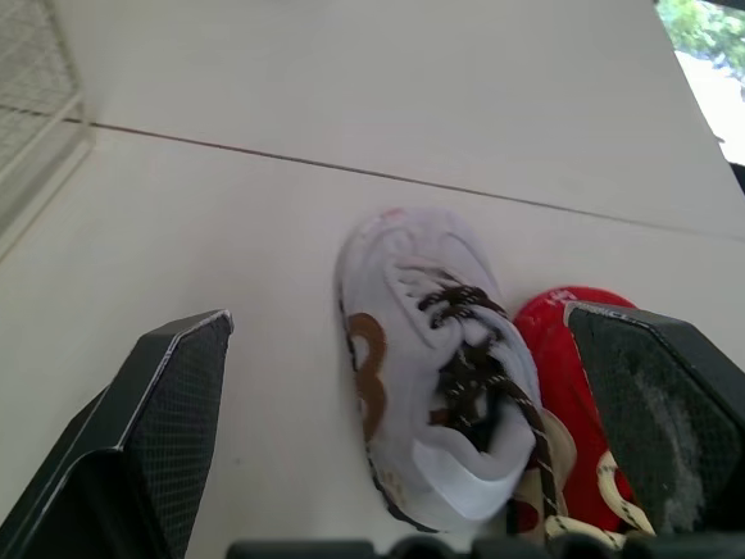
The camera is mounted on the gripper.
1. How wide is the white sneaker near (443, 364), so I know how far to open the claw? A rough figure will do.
6 cm
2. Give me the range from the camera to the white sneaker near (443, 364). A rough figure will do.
18 cm
